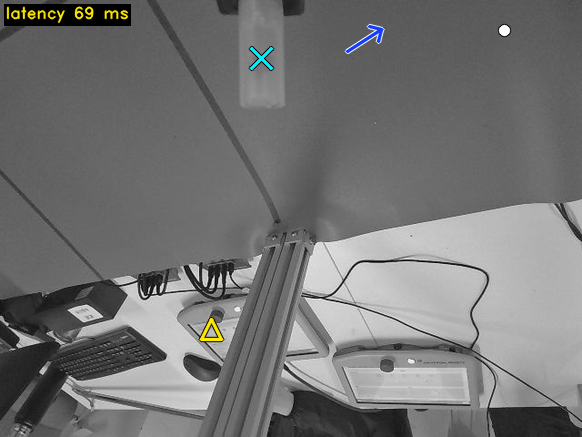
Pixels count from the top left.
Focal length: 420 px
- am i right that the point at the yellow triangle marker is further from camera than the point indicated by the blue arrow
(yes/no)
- yes
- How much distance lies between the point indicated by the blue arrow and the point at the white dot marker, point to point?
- 4.4 inches
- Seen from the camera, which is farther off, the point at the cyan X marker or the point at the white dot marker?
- the point at the white dot marker
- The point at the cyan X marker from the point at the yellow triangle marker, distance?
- 35.1 inches
